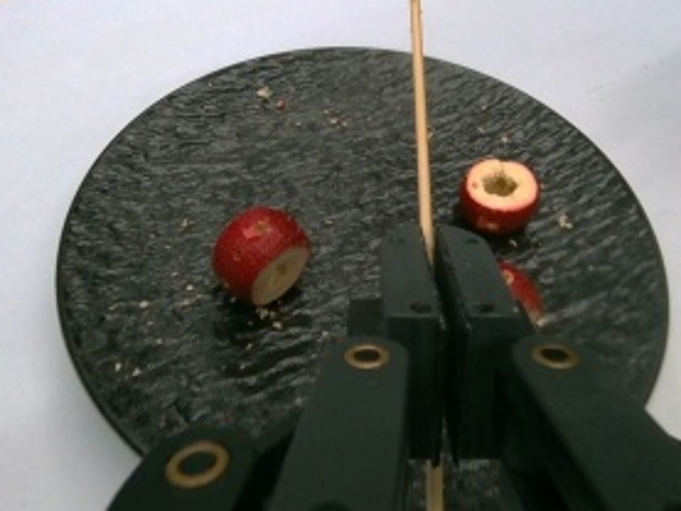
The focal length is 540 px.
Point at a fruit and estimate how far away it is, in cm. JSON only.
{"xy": [264, 246], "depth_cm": 15.9}
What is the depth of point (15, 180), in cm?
21.5
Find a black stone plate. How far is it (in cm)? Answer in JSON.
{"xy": [283, 133], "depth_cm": 22.8}
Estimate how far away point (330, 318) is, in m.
0.179
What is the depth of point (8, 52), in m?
0.264
